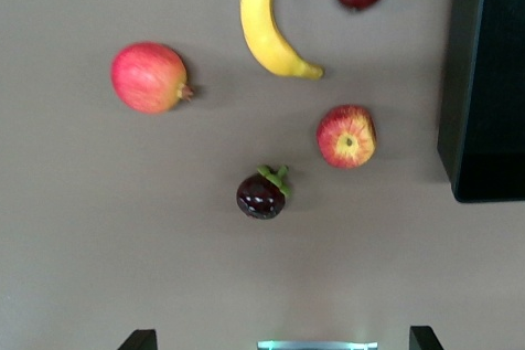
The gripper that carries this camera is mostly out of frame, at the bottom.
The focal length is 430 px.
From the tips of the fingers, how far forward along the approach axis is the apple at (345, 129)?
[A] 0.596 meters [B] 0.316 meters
[B]
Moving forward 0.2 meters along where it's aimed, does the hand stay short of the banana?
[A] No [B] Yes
[B]
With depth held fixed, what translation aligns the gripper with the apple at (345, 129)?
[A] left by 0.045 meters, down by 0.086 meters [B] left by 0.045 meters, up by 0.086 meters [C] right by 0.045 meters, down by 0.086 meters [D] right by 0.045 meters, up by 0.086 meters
[D]
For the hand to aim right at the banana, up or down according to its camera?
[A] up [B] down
[A]
